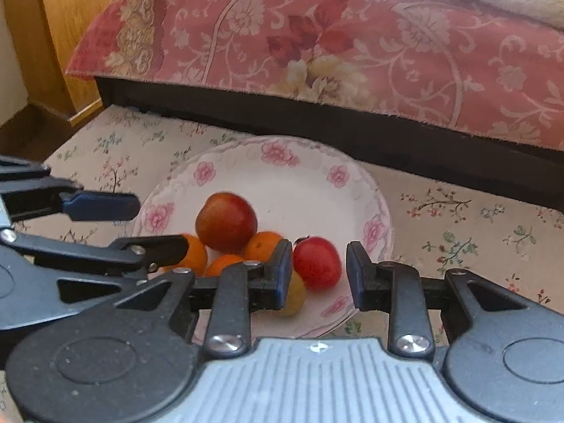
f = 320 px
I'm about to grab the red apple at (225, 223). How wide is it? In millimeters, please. 38
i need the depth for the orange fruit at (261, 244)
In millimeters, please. 194
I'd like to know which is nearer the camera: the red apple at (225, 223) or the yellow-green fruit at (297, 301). yellow-green fruit
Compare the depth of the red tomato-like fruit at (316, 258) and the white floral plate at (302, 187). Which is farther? white floral plate
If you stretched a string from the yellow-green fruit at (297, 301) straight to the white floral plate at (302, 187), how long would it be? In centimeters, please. 10.8
